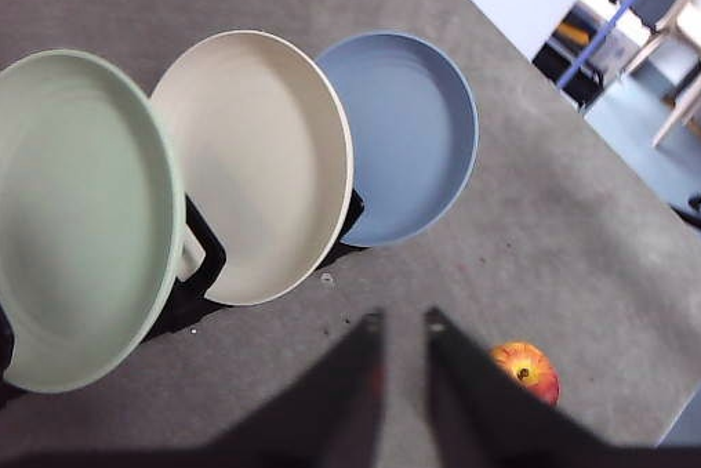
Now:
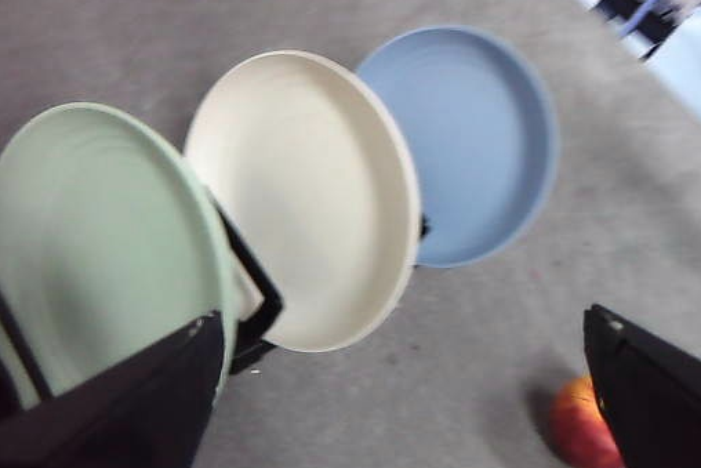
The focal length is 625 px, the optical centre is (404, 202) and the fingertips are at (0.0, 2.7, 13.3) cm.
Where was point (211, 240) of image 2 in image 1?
[169, 173]
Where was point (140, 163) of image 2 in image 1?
[105, 111]
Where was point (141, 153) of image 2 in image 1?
[107, 101]
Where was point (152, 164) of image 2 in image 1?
[116, 111]
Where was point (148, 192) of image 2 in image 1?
[111, 137]
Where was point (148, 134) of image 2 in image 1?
[118, 75]
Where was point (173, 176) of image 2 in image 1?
[137, 116]
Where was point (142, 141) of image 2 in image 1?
[111, 86]
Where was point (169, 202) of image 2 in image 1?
[129, 146]
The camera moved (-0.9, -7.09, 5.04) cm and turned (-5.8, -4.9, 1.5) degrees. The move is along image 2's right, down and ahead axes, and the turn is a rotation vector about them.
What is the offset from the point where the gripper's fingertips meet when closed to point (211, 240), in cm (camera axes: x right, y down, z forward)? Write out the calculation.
In image 1: (169, 173)
Lens distortion: small
Without the rotation = (169, 173) rotated by (5.8, 4.9, -1.5) degrees = (225, 116)
Disparity in y = 116 - 240 = -124 px
Pixels from centre = 116 - 202 = -86 px
Depth = (focal length * move down - pixels from centre * move ahead) / disparity = (625 * (-7.09) - (-86) * 5.04) / (-124) = (-4431.25 - (-433.44)) / (-124) = -3997.81 / (-124) = 32.2 cm
Right of the camera = (x - centre x) * depth / focal length = (211 - 404) * 32.2 / 625 = -9.9 cm
Down from the camera = (y - centre y) * depth / focal length = (240 - 202) * 32.2 / 625 = 2.0 cm
From the fingertips = (right, down, depth) - fingertips = (-9.9, 2.0, 32.2) - (0.0, 2.7, 13.3) = (-9.9, -0.7, 18.9) cm
Is that point where the fingertips would close? no
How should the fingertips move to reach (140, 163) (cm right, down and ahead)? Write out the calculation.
In image 1: (105, 111)
Lens distortion: small
Without the rotation = (105, 111) rotated by (5.8, 4.9, -1.5) degrees = (160, 57)
Disparity in y = 57 - 163 = -106 px
Pixels from centre = 57 - 202 = -145 px
Depth = (focal length * move down - pixels from centre * move ahead) / disparity = (625 * (-7.09) - (-145) * 5.04) / (-106) = (-4431.25 - (-730.8)) / (-106) = -3700.45 / (-106) = 34.9 cm
Right of the camera = (x - centre x) * depth / focal length = (140 - 404) * 34.9 / 625 = -14.7 cm
Down from the camera = (y - centre y) * depth / focal length = (163 - 202) * 34.9 / 625 = -2.2 cm
From the fingertips = (right, down, depth) - fingertips = (-14.7, -2.2, 34.9) - (0.0, 2.7, 13.3) = (-14.7, -4.9, 21.6) cm
Is that point where the fingertips would close? no
